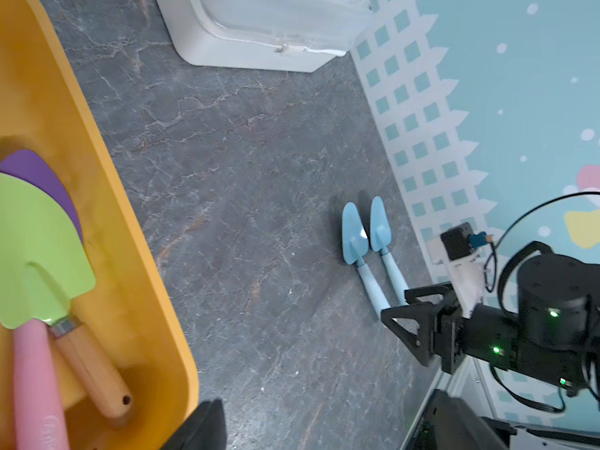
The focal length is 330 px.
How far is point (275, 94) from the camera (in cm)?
49.0
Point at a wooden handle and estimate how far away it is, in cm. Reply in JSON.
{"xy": [90, 363], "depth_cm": 24.5}
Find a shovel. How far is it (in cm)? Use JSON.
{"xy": [21, 244], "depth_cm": 23.8}
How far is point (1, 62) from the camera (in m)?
0.255
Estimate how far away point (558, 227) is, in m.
0.632
